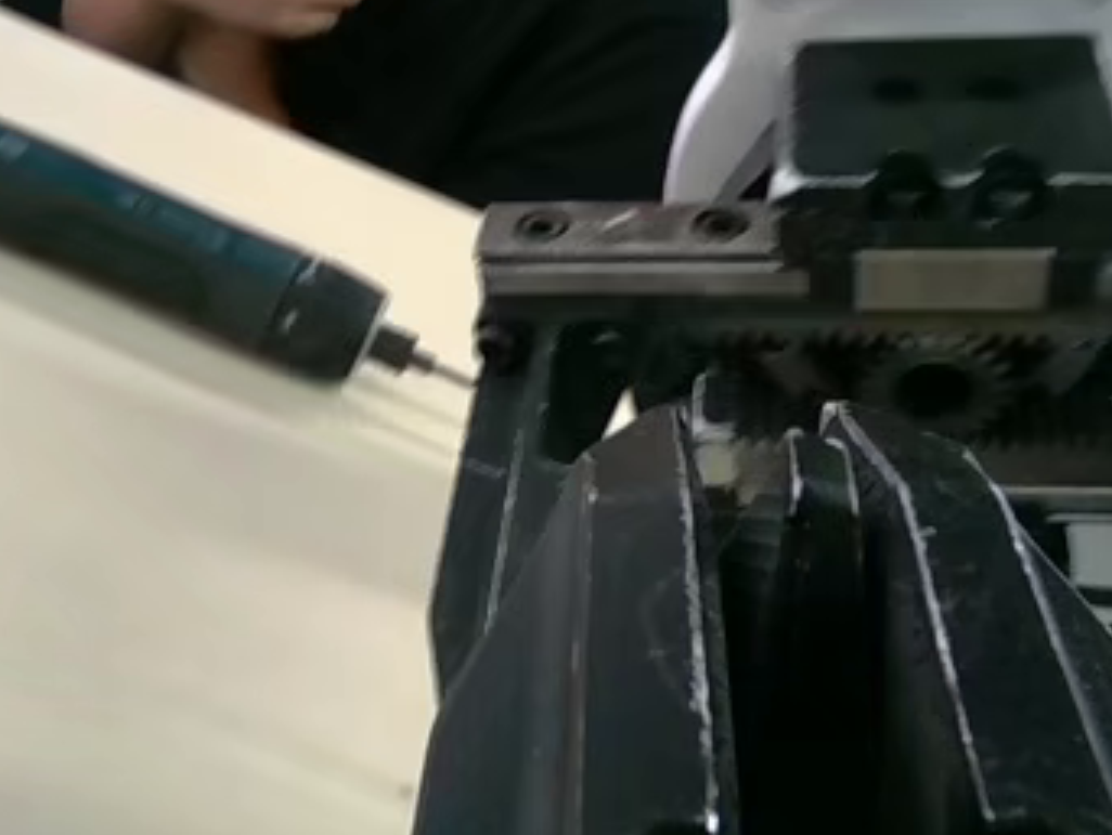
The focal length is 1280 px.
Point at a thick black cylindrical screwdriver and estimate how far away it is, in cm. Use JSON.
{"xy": [281, 303], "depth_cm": 44.1}
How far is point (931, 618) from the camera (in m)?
0.066
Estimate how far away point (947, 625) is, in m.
0.066
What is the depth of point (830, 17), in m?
0.131
